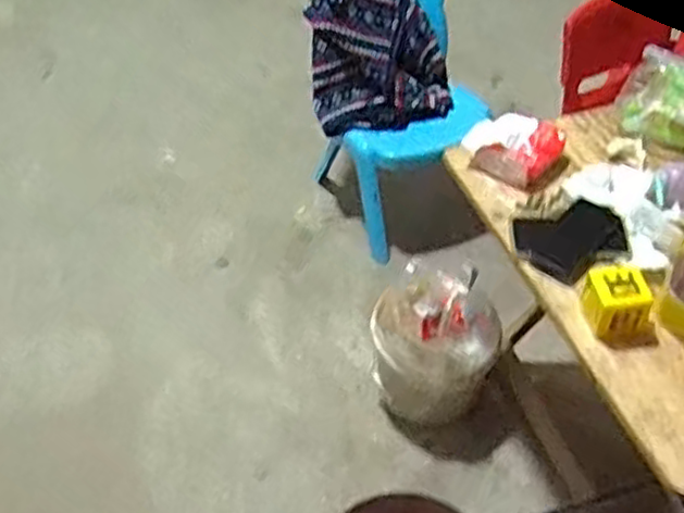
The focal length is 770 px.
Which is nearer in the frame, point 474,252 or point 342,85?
point 474,252

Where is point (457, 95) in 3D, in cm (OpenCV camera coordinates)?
(29.5, -41.3, 197.8)

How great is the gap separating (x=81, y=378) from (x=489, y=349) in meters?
0.869

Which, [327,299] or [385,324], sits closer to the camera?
[385,324]

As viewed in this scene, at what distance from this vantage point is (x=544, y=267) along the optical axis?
1.126 metres

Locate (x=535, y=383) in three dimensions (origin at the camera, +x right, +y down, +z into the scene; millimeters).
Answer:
(427, 279, 1691)

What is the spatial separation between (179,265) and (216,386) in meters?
0.388

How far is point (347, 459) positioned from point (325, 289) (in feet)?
1.485

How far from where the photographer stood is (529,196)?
122.4cm

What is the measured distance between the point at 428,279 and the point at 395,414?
279mm

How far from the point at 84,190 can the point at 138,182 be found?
142 millimetres

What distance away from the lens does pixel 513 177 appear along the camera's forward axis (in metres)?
1.230

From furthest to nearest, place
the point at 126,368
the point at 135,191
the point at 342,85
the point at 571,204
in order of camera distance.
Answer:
the point at 135,191, the point at 342,85, the point at 126,368, the point at 571,204

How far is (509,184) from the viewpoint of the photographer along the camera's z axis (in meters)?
1.235

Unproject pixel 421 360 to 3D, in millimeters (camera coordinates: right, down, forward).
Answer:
(148, 194, 1437)

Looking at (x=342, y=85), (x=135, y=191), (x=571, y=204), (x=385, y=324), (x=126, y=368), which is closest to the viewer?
(x=571, y=204)

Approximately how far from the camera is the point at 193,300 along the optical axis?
71.88 inches

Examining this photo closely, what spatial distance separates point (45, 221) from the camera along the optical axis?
6.541ft

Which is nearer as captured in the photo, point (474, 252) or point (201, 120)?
point (474, 252)

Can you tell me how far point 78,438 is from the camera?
155.4cm

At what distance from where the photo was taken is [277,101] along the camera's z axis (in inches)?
88.72

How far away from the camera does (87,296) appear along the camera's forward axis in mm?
1840

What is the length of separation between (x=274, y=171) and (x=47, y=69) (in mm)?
944
